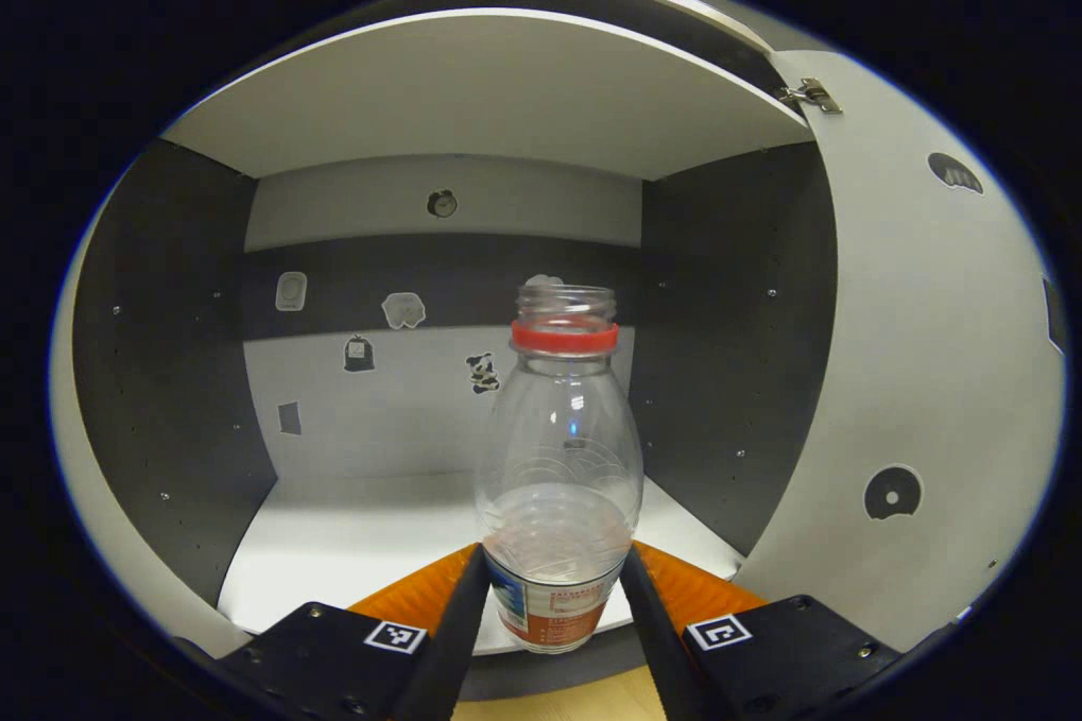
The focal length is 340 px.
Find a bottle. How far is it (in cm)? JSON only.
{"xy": [559, 470], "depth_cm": 10.2}
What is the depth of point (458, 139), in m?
0.250
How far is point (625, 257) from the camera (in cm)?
39.7
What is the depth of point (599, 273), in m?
0.392
